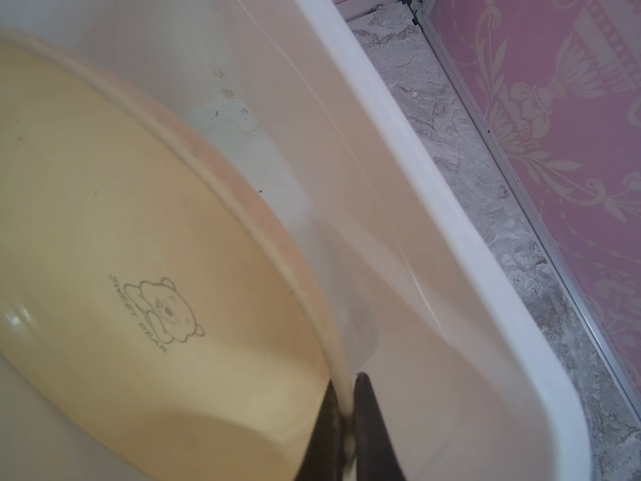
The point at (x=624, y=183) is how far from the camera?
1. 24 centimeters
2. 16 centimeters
1
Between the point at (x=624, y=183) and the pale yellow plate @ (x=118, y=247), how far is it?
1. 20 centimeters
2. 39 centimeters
2
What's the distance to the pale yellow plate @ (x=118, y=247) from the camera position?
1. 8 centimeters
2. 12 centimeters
2
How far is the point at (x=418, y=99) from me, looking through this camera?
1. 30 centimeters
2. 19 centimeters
1
